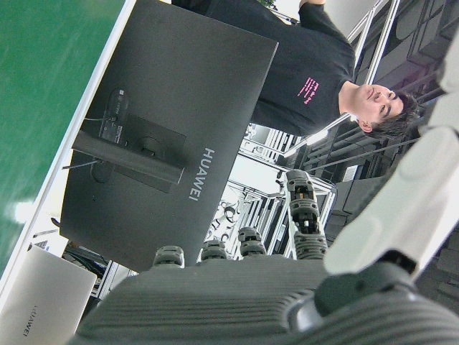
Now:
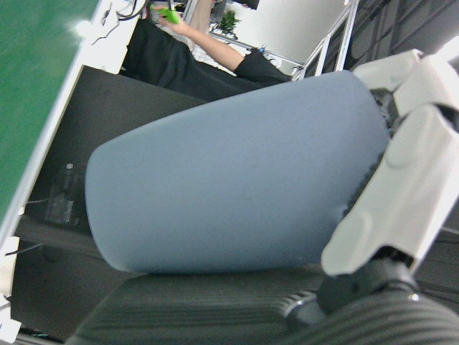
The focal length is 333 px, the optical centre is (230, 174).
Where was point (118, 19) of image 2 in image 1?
out of view
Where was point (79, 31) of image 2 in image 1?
out of view
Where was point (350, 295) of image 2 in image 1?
on the gripper
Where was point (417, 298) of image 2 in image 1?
on the gripper
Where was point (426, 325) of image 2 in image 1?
on the gripper
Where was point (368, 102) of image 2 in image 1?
out of view
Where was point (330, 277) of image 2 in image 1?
on the gripper
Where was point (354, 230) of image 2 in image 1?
on the gripper
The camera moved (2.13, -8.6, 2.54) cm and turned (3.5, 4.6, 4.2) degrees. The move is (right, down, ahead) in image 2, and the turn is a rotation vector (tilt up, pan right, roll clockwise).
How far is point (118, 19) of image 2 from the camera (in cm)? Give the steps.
In image 1: out of view, so can't triangulate
Estimated depth: about 105.3 cm
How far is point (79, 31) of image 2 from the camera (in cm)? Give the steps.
In image 1: out of view, so can't triangulate
Estimated depth: about 25.9 cm
